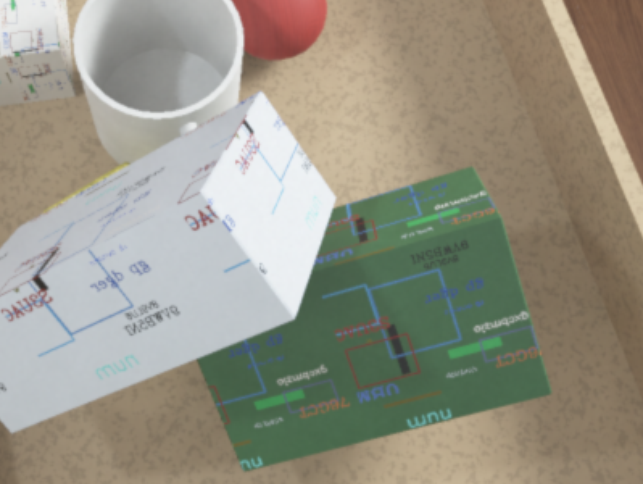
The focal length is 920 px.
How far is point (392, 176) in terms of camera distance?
1.910 feet

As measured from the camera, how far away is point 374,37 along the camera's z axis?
605 mm

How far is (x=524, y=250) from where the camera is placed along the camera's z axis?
1.905 feet

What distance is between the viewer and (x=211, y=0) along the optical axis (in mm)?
501

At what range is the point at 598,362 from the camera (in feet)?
1.868

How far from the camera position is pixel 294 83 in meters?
0.590

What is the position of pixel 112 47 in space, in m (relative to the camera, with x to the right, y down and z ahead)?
(-0.127, -0.118, 0.544)

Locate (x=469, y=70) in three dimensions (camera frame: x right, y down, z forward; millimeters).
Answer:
(96, -112, 607)

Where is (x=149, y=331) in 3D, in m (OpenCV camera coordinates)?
(-0.070, 0.036, 0.373)

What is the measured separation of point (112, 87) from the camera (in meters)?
0.570

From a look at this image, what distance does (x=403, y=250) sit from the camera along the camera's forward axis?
42.1 centimetres

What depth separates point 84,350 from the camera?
0.386 m

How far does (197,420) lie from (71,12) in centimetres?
27.3
